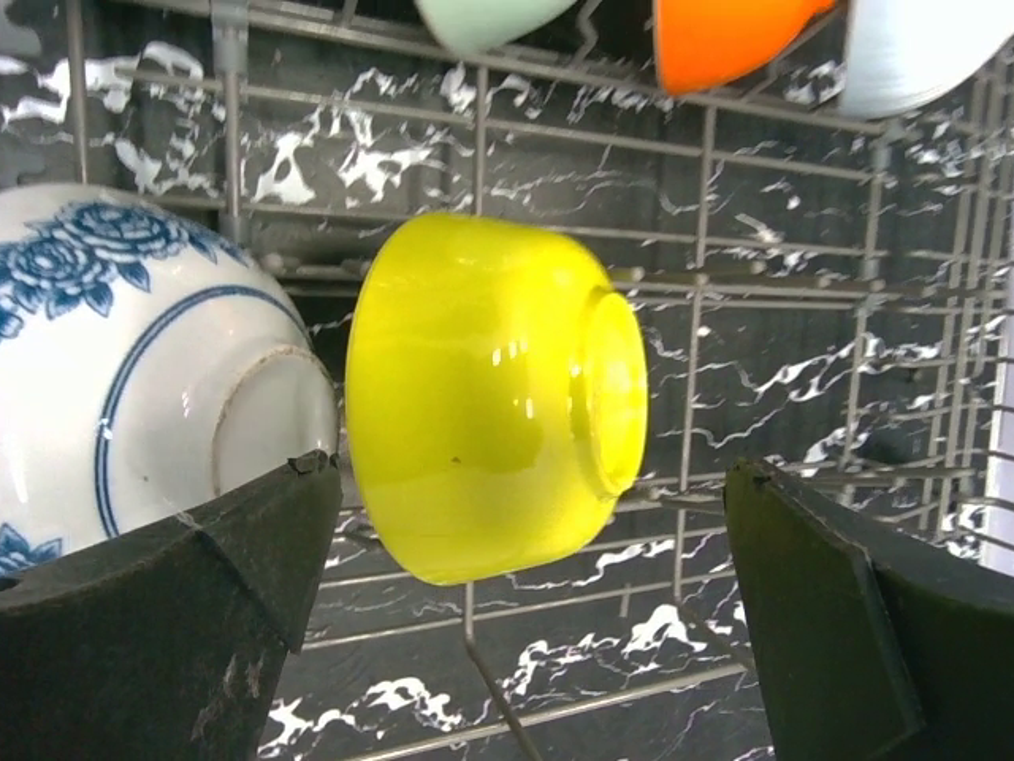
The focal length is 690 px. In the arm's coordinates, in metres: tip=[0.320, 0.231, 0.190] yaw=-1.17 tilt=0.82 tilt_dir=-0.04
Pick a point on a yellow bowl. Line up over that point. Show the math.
Yellow bowl: pixel (485, 413)
Going straight down, the gripper lands at: (494, 448)
Gap right in the picture ≈ -0.001 m
Gap up in the picture ≈ 0.009 m
Picture right, in the arm's axes = (cos(yaw), sin(yaw)) = (cos(-1.17), sin(-1.17)) = (0.390, -0.921)
Picture up, in the arm's axes = (-sin(yaw), cos(yaw)) = (0.921, 0.390)
Move = gap right × picture right + gap up × picture up = -0.001 × (0.390, -0.921) + 0.009 × (0.921, 0.390) = (0.008, 0.004) m
Goal = tip + move = (0.320, 0.231) + (0.008, 0.004) = (0.328, 0.235) m
Distance to move = √(0.008² + 0.004²) = 0.009 m
Already lined up (within 0.02 m)? 0.009 < 0.02, so yes
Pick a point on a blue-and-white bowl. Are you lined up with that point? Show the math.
Blue-and-white bowl: pixel (64, 365)
Going straight down, the gripper lands at: (494, 448)
Gap right in the picture ≈ -0.086 m
Gap up in the picture ≈ 0.025 m
Picture right, in the arm's axes = (cos(yaw), sin(yaw)) = (cos(-1.17), sin(-1.17)) = (0.390, -0.921)
Picture up, in the arm's axes = (-sin(yaw), cos(yaw)) = (0.921, 0.390)
Move = gap right × picture right + gap up × picture up = -0.086 × (0.390, -0.921) + 0.025 × (0.921, 0.390) = (-0.011, 0.089) m
Goal = tip + move = (0.320, 0.231) + (-0.011, 0.089) = (0.309, 0.320) m
Distance to move = √((-0.011)² + 0.089²) = 0.090 m
Lined up (within 0.02 m)? 0.090 ≥ 0.02, so no
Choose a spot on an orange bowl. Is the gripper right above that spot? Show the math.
Orange bowl: pixel (721, 35)
Going straight down, the gripper lands at: (494, 448)
Gap right in the picture ≈ 0.099 m
Gap up in the picture ≈ 0.123 m
Picture right, in the arm's axes = (cos(yaw), sin(yaw)) = (cos(-1.17), sin(-1.17)) = (0.390, -0.921)
Picture up, in the arm's axes = (-sin(yaw), cos(yaw)) = (0.921, 0.390)
Move = gap right × picture right + gap up × picture up = 0.099 × (0.390, -0.921) + 0.123 × (0.921, 0.390) = (0.152, -0.043) m
Goal = tip + move = (0.320, 0.231) + (0.152, -0.043) = (0.472, 0.188) m
Distance to move = √(0.152² + (-0.043)²) = 0.158 m
Lined up (within 0.02 m)? 0.158 ≥ 0.02, so no
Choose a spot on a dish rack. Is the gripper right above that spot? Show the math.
Dish rack: pixel (707, 206)
Going straight down, the gripper lands at: (494, 448)
Gap right in the picture ≈ 0.172 m
Gap up in the picture ≈ 0.080 m
Picture right, in the arm's axes = (cos(yaw), sin(yaw)) = (cos(-1.17), sin(-1.17)) = (0.390, -0.921)
Picture up, in the arm's axes = (-sin(yaw), cos(yaw)) = (0.921, 0.390)
Move = gap right × picture right + gap up × picture up = 0.172 × (0.390, -0.921) + 0.080 × (0.921, 0.390) = (0.141, -0.127) m
Goal = tip + move = (0.320, 0.231) + (0.141, -0.127) = (0.461, 0.104) m
Distance to move = √(0.141² + (-0.127)²) = 0.190 m
Lined up (within 0.02 m)? 0.190 ≥ 0.02, so no
